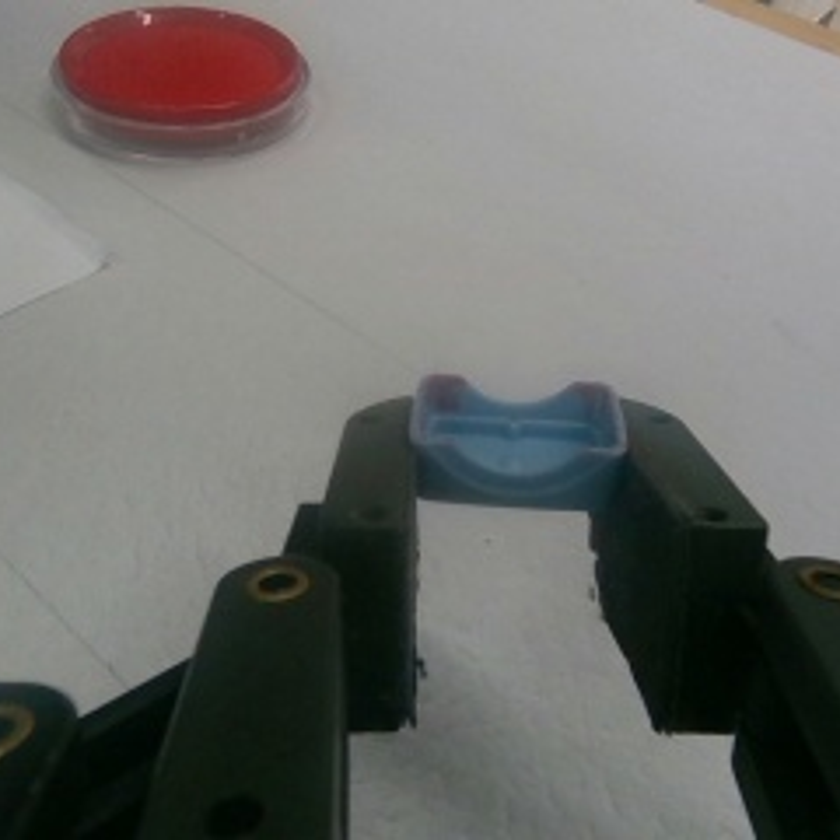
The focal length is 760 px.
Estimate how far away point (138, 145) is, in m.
0.230
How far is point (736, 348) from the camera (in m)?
0.203
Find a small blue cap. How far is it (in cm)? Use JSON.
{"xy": [516, 439], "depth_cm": 8.2}
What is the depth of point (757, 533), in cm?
6.7
